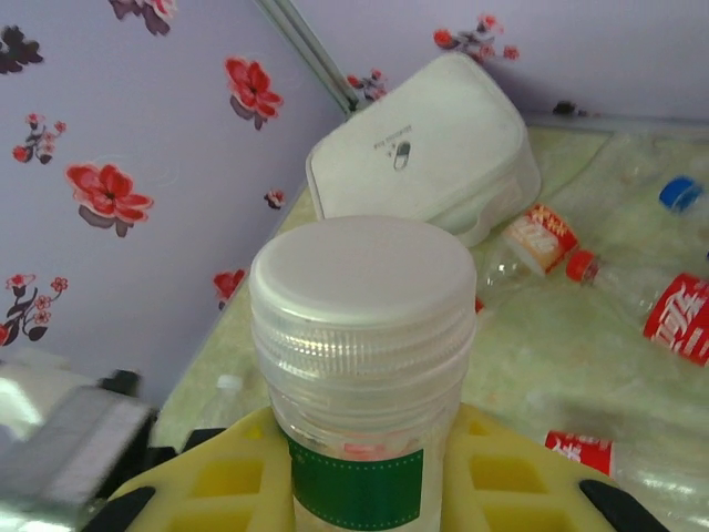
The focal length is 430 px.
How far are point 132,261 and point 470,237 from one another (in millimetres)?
500

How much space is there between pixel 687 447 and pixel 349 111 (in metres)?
0.703

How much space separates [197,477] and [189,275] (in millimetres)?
708

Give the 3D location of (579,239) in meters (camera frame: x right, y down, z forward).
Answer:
(0.232, -0.028, 0.448)

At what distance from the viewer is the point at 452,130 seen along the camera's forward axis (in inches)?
19.33

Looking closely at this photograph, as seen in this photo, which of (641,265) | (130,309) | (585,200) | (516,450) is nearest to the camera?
(516,450)

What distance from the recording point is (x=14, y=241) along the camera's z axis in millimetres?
547

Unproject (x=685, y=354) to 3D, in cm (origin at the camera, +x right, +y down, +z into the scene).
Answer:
(25.4, 6.8, 33.0)

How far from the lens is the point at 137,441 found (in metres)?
0.134

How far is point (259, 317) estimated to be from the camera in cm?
7.0

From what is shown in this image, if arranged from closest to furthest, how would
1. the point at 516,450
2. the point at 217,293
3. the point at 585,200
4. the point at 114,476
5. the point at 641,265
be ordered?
the point at 516,450 → the point at 114,476 → the point at 641,265 → the point at 585,200 → the point at 217,293

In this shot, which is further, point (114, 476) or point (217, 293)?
point (217, 293)

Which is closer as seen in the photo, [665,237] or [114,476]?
[114,476]

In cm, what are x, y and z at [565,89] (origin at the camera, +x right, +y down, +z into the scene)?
(25.2, -21.5, 51.7)

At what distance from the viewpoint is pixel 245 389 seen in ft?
1.982

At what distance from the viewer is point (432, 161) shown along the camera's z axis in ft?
1.594

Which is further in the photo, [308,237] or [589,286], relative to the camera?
[589,286]

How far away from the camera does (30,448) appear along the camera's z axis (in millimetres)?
108

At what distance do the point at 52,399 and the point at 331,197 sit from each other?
1.471ft

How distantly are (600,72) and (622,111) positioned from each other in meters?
0.059

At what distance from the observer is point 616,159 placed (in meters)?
0.466

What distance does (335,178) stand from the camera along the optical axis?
56.1cm

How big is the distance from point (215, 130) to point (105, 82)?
6.32 inches
